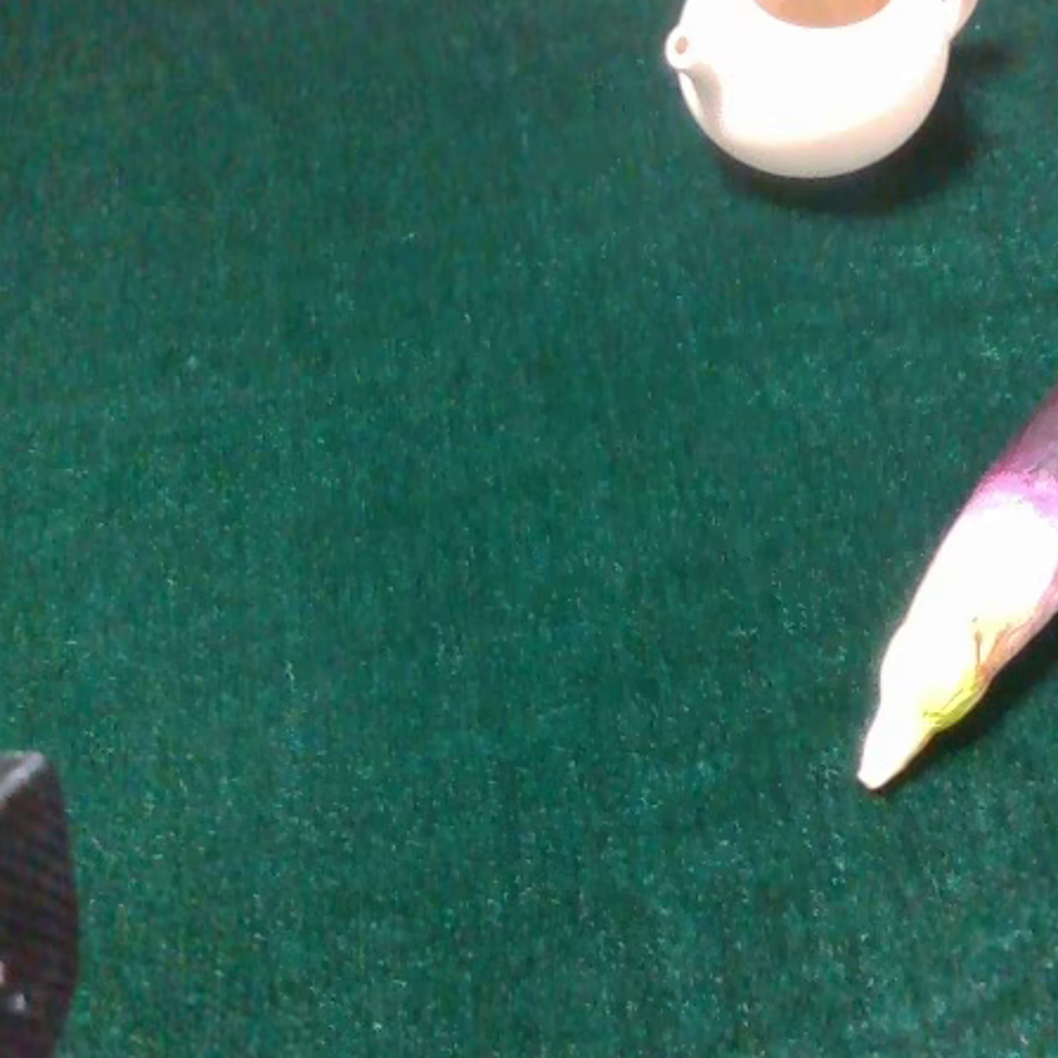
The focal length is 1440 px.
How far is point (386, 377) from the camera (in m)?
0.459
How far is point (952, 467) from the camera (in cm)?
43.3
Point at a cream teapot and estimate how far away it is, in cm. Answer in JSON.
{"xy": [810, 39], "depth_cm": 45.2}
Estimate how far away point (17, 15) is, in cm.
55.9
